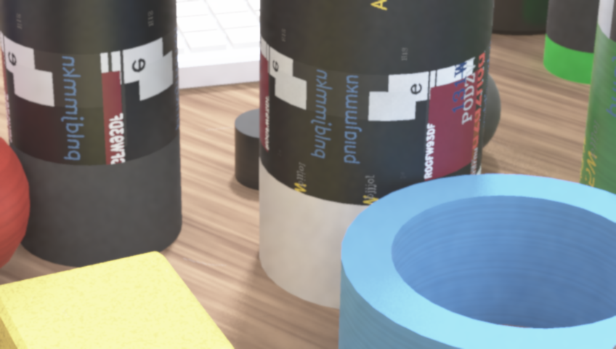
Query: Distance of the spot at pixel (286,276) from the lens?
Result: 500 millimetres.
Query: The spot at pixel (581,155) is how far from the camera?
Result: 598 millimetres.
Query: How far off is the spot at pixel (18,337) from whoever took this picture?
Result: 427 millimetres.
